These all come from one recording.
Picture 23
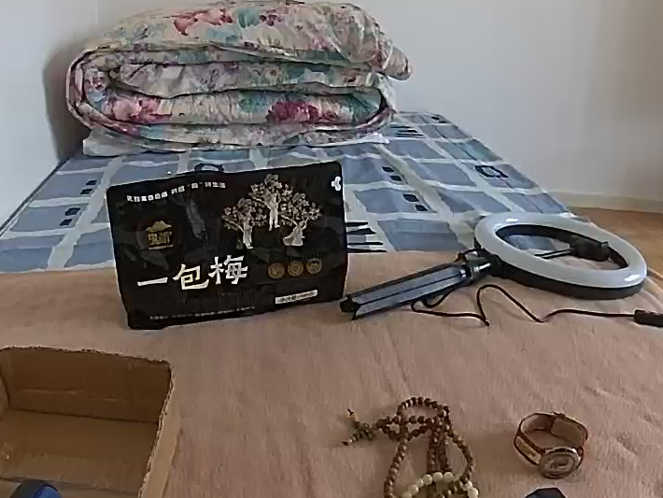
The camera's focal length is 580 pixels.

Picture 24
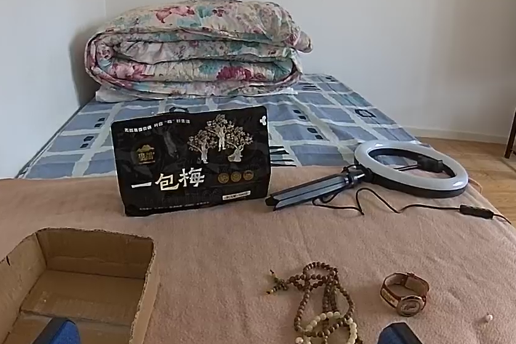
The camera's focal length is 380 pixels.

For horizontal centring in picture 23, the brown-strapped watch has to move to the left.
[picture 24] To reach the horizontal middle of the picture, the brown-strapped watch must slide left.
